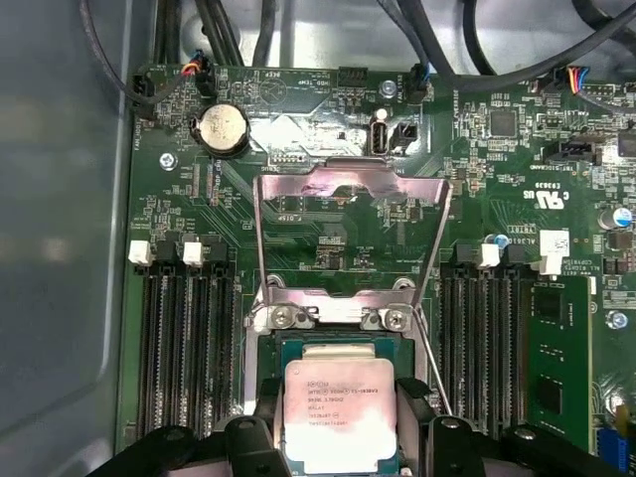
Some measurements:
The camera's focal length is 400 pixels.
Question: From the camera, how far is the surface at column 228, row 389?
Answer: 161 millimetres

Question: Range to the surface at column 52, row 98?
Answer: 120 millimetres

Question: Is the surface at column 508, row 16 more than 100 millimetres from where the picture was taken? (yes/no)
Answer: yes

